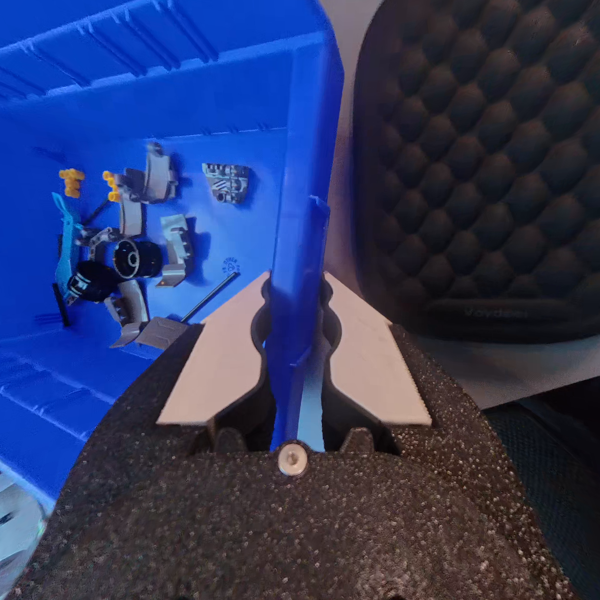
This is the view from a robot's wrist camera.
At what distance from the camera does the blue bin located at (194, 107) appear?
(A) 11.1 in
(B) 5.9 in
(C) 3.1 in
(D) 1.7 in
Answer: B
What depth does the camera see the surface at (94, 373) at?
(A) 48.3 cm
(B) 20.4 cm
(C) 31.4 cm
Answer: B
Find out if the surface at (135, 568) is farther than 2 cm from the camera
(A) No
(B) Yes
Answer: B
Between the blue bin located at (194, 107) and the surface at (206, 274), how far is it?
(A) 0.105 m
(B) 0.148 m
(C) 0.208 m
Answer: A
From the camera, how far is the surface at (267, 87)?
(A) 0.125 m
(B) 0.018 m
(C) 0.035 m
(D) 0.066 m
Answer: A
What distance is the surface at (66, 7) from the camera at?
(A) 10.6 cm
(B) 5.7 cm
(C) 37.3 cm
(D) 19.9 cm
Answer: A
